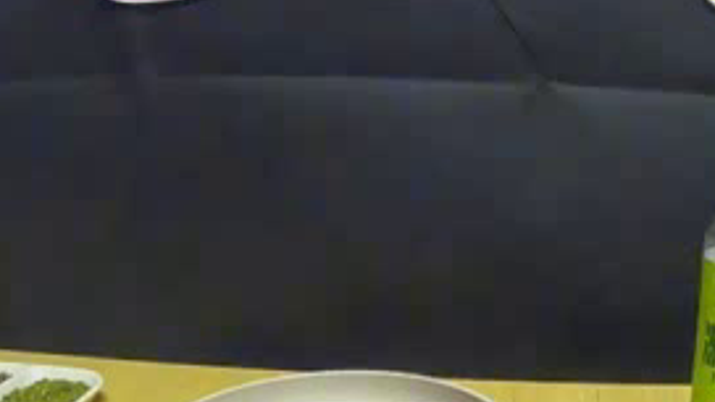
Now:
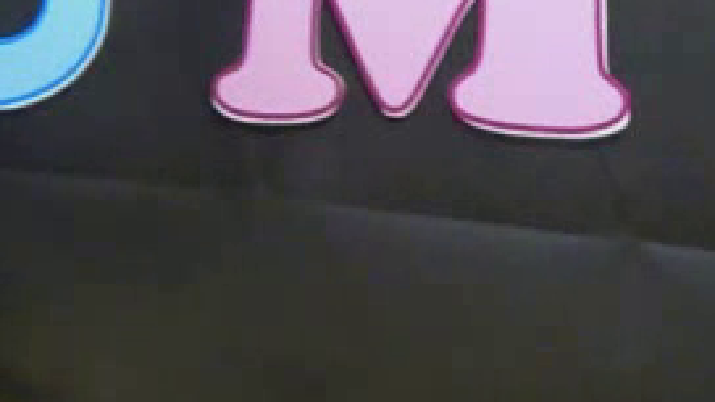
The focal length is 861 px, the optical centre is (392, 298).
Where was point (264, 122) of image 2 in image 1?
[149, 0]
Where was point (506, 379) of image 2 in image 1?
[422, 250]
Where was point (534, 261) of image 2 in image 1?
[438, 117]
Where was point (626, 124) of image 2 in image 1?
out of view
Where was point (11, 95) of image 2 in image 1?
out of view
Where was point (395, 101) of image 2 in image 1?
out of view
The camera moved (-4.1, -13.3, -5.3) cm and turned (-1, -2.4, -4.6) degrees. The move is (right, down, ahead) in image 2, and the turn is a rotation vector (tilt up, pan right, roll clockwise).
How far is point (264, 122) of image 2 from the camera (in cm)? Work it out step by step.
Same point in image 1: (149, 0)
Lens distortion: too large to triangulate
Estimated depth ≈ 70.8 cm
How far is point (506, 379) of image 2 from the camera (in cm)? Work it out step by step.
Same point in image 1: (422, 250)
Lens distortion: too large to triangulate
Estimated depth ≈ 73.8 cm
